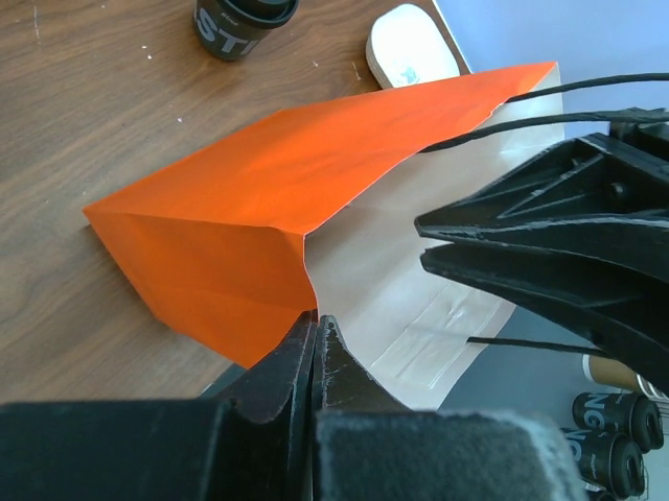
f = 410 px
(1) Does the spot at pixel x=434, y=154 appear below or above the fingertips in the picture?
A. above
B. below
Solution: A
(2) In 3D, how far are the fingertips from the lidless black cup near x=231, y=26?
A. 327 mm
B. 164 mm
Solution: A
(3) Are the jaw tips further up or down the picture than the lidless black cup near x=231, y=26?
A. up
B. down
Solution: B
